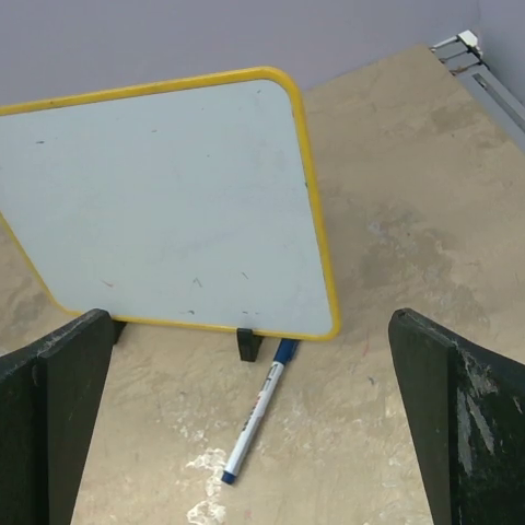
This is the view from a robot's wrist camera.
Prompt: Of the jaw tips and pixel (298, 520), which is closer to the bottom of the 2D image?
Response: Pixel (298, 520).

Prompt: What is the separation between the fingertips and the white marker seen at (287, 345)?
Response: 25.2 centimetres.

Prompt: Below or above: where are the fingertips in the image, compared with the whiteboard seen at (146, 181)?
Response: Below.

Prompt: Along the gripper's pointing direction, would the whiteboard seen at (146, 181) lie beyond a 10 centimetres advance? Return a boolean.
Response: True

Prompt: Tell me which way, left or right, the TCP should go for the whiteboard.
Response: Left.

